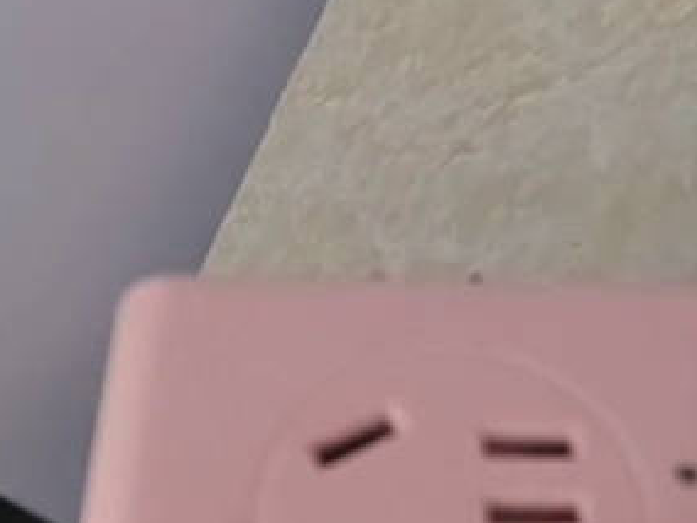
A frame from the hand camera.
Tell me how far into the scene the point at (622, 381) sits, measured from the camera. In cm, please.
10.2 cm
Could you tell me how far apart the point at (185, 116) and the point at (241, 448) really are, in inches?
27.6 in
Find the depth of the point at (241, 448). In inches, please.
3.9 in
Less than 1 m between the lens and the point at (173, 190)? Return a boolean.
true
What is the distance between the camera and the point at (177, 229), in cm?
78.4 cm
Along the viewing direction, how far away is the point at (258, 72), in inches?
32.2 in
